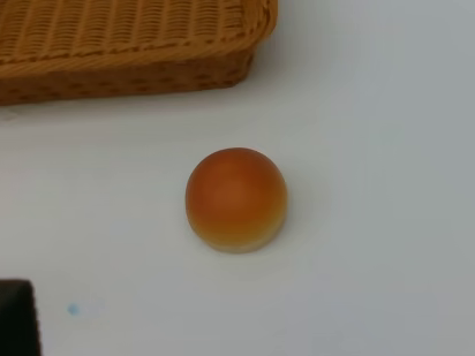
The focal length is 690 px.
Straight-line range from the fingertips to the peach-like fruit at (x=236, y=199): 29.7 cm.
